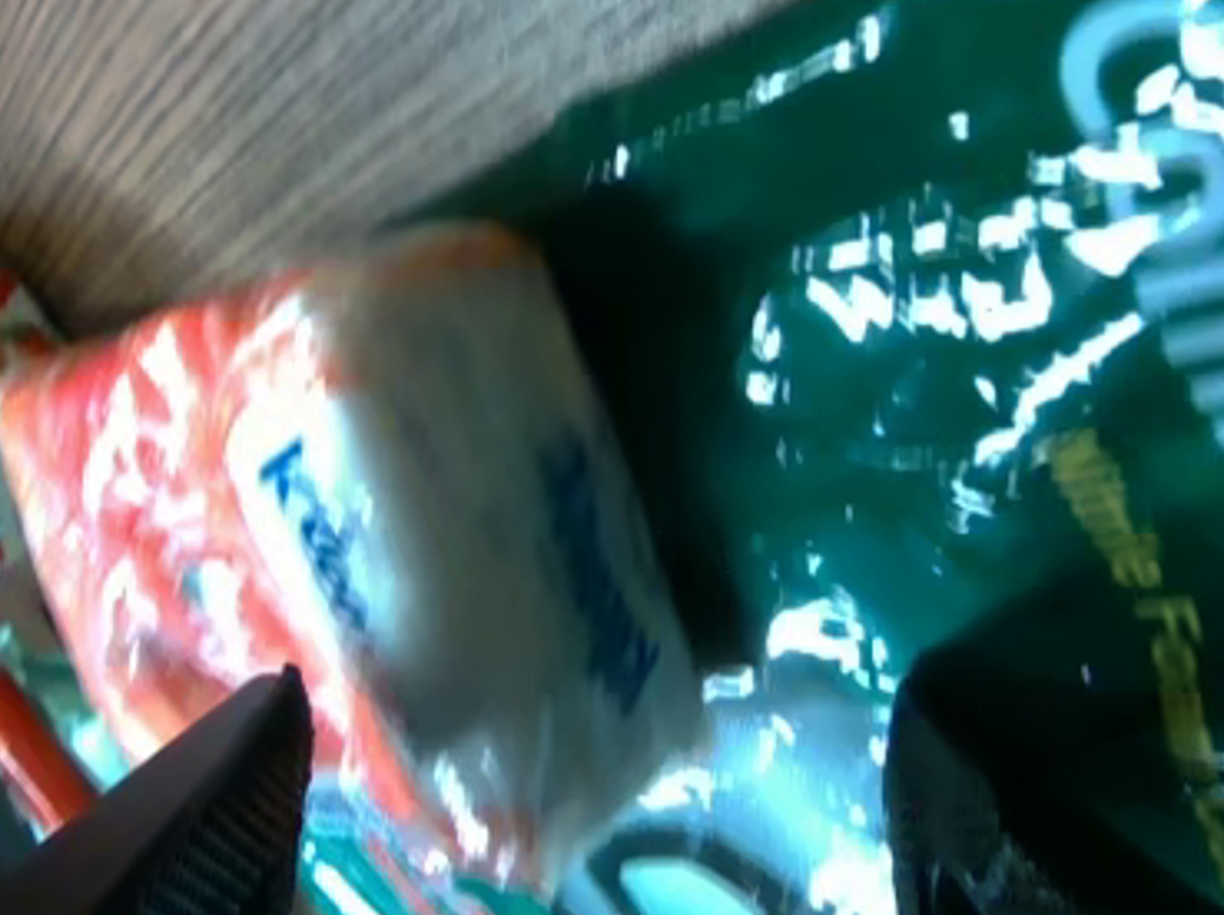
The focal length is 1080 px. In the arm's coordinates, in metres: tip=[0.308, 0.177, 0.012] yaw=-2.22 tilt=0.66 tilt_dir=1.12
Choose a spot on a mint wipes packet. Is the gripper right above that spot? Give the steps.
Mint wipes packet: at (1106, 263)
Where the gripper would land: (595, 726)
Offset right in the image: about 0.025 m
Offset up in the image: about 0.044 m
Image right, in the arm's axes = (cos(yaw), sin(yaw)) = (cos(-2.22), sin(-2.22)) = (-0.605, -0.797)
Image up, in the arm's axes = (-sin(yaw), cos(yaw)) = (0.797, -0.605)
Move = offset right * image right + offset up * image up = 0.025 * (-0.605, -0.797) + 0.044 * (0.797, -0.605) = (0.020, -0.047) m
Target = tip + move = (0.308, 0.177) + (0.020, -0.047) = (0.328, 0.130) m
Length of the move = sqrt(0.020^2 + (-0.047)^2) = 0.051 m
Lined up (within 0.02 m)? 0.051 >= 0.02, so no
